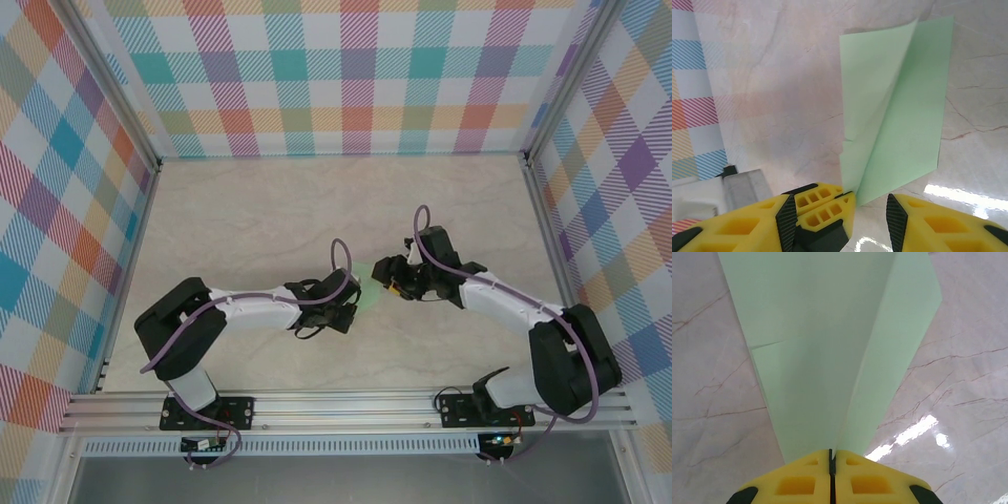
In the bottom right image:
Input: Estimate the distance between the camera and point (x=891, y=384). Answer in centimetres.
Output: 10.8
Input: How far from the camera would you say the green paper @ (x=816, y=352) is (centimetres)?
Output: 10.0
Input: Tell me how far it is between the green paper @ (x=816, y=352) and point (x=788, y=382). Answer in centimetres.
Output: 1.8
